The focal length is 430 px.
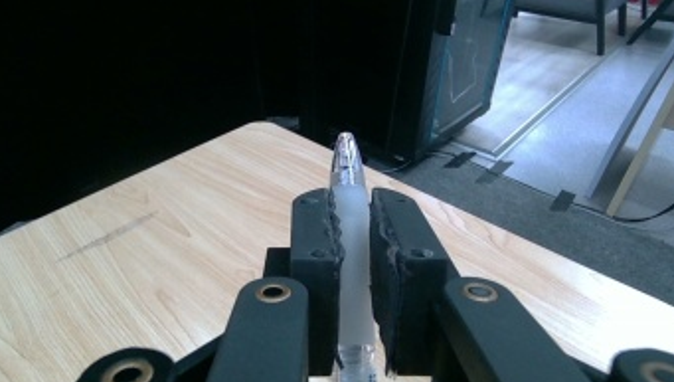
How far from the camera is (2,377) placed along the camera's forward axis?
0.26 metres

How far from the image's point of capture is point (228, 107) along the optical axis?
4.272 feet

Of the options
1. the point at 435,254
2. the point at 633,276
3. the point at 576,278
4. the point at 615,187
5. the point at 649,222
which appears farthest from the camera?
the point at 615,187

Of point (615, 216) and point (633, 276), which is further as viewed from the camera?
point (615, 216)

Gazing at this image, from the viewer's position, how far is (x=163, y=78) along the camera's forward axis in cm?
109.4

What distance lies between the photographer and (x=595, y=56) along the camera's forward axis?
8.395 feet

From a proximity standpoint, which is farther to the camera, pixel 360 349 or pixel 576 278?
pixel 576 278

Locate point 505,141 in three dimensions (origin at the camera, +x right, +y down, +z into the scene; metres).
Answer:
(0.672, -0.198, 1.761)

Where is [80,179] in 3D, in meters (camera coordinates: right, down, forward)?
(-0.624, -0.029, 1.010)

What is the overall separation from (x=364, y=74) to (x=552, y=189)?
2.504 feet

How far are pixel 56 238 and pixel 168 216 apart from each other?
0.10 m

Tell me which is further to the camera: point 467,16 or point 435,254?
point 467,16

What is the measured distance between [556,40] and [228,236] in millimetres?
3008

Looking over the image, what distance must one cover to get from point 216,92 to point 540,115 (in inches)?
56.47

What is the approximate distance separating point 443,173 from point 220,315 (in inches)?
53.48

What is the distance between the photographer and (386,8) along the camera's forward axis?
1211 millimetres

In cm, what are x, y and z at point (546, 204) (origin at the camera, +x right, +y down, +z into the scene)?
(68.3, 4.6, 143.7)

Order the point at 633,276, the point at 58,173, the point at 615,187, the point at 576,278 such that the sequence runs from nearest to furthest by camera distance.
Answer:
the point at 576,278 → the point at 58,173 → the point at 633,276 → the point at 615,187

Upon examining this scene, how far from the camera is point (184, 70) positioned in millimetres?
1137

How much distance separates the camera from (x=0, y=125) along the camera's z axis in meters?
0.84

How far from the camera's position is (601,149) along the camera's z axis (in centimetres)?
172.4

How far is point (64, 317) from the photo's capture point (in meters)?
0.30

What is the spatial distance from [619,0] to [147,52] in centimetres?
276.5
